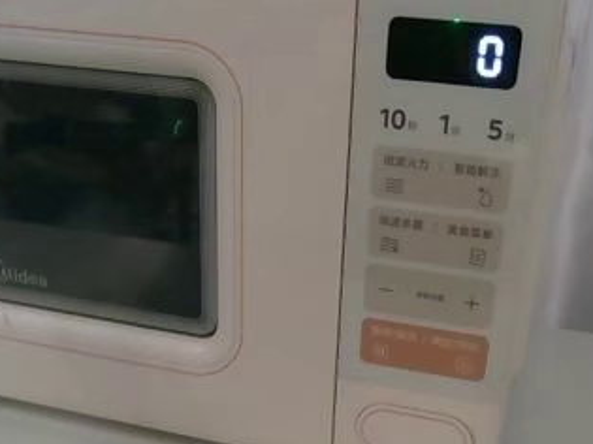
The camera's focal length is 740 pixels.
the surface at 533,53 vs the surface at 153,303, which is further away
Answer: the surface at 153,303
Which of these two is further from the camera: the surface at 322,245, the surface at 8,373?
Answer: the surface at 8,373
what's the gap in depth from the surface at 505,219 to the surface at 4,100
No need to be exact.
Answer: 3 inches
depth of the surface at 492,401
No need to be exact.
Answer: 13 inches
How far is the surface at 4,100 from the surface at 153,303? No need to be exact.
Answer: 5 inches
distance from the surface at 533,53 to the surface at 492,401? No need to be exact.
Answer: 6 inches
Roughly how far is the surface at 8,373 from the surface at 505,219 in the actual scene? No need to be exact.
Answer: 11 inches
